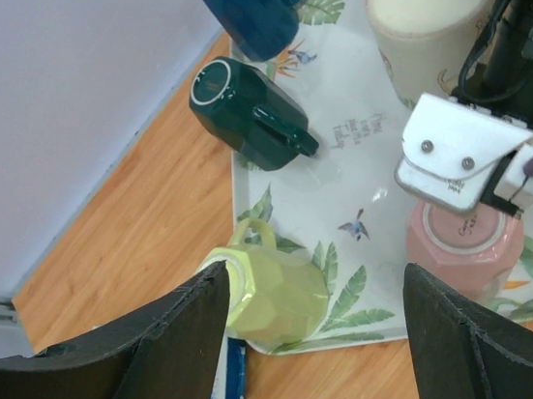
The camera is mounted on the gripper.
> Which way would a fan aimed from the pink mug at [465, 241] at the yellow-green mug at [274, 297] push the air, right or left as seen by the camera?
left
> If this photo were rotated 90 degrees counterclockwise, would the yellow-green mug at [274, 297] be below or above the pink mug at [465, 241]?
below
